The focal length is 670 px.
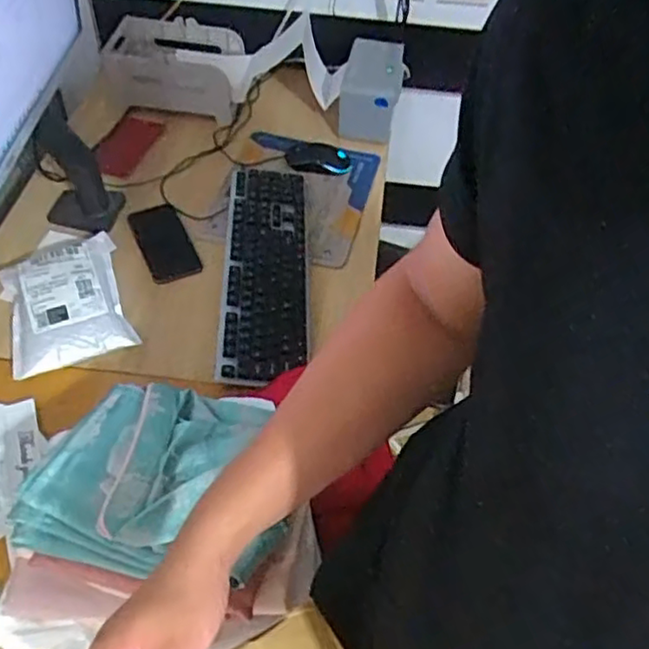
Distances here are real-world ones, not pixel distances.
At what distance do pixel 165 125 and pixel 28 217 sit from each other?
0.333 meters

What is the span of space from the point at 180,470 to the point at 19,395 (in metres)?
0.307

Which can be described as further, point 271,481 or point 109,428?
point 109,428

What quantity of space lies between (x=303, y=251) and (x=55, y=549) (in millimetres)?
568

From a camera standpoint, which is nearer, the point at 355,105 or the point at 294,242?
the point at 294,242

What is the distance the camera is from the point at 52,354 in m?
0.873

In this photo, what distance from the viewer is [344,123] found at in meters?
1.216

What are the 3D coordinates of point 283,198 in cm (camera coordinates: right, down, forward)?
(-6.8, -20.8, 110.9)

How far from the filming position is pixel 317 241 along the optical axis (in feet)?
3.474

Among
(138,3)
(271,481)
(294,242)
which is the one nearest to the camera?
(271,481)

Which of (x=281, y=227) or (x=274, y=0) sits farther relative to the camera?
(x=274, y=0)

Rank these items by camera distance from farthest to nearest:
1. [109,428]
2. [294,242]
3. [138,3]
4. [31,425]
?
[138,3]
[294,242]
[31,425]
[109,428]

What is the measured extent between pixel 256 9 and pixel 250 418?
36.75 inches

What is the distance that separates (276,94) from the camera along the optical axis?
1276 mm

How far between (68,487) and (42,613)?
11.9 centimetres

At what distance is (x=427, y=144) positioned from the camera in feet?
4.578

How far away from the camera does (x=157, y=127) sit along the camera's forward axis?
1.249 meters

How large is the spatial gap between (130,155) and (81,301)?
39.1cm

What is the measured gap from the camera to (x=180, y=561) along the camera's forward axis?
0.451 metres

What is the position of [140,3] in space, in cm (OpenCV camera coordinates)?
(-36.8, -64.2, 134.8)

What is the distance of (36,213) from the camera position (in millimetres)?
1047

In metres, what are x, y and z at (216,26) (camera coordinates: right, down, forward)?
(-0.208, -0.574, 1.300)

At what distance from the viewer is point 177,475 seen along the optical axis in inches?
26.49
